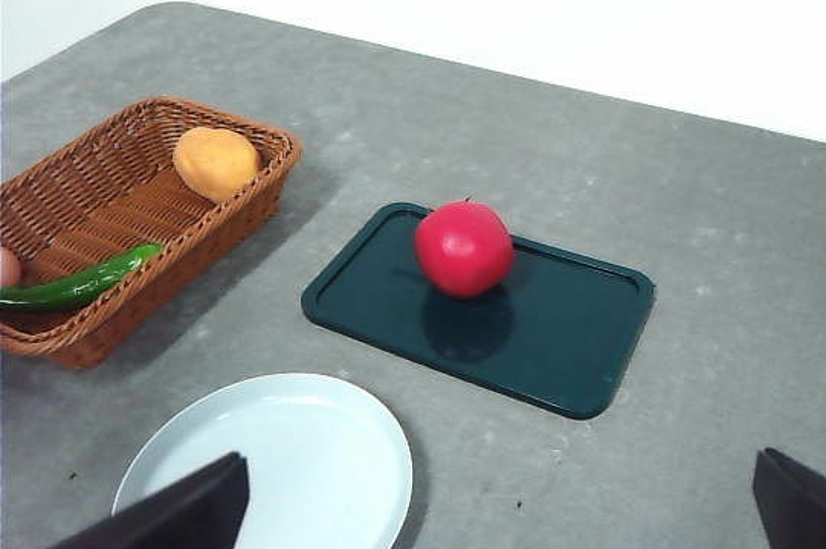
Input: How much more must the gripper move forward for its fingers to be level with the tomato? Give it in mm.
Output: around 405 millimeters
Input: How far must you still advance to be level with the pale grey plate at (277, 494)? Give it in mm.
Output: around 271 millimeters
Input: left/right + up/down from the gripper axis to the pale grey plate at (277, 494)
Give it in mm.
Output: 146 millimeters to the left and 204 millimeters down
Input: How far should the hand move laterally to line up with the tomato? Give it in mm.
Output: 26 millimeters to the left
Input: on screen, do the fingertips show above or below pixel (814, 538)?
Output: above
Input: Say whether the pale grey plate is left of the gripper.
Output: yes
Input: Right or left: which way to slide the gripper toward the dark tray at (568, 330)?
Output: right
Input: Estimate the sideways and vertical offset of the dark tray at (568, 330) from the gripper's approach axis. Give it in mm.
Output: 55 millimeters to the right and 145 millimeters down
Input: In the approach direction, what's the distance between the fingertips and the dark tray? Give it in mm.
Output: around 404 millimeters
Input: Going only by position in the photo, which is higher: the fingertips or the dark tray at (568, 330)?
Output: the dark tray at (568, 330)
